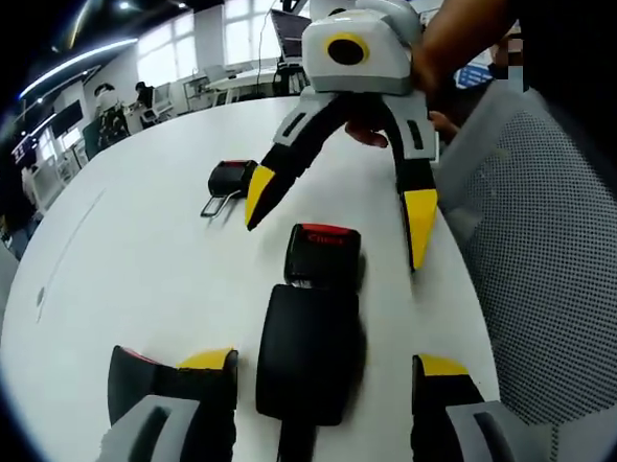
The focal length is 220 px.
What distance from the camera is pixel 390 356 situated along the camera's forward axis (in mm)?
109

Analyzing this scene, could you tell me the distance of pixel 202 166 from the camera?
0.925 feet

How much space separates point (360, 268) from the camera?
155 millimetres

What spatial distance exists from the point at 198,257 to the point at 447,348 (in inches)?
7.82

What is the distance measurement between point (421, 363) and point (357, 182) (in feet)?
0.617

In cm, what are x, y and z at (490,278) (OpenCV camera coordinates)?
(16.2, 3.9, 14.5)

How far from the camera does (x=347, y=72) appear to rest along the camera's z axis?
0.414ft

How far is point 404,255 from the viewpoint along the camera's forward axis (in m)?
0.161

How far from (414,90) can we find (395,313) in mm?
165

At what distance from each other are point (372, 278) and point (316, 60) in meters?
0.163

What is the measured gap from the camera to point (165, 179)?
0.273 meters

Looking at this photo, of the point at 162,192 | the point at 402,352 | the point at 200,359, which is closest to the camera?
the point at 200,359

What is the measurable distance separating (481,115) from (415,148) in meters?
0.156

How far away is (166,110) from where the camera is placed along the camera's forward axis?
2.876m

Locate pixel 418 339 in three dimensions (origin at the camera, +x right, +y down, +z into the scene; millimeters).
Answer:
(69, 67, 114)

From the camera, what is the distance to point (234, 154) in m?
0.298

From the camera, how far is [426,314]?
0.412ft

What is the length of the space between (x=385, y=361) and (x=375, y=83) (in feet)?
0.607

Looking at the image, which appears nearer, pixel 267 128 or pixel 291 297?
pixel 291 297

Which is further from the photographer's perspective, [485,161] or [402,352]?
[485,161]

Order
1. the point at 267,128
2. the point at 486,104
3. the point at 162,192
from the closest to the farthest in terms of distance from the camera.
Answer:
the point at 486,104 → the point at 162,192 → the point at 267,128

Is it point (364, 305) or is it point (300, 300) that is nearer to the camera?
point (300, 300)

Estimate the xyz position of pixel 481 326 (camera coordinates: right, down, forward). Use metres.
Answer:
(0.124, 0.066, 0.112)
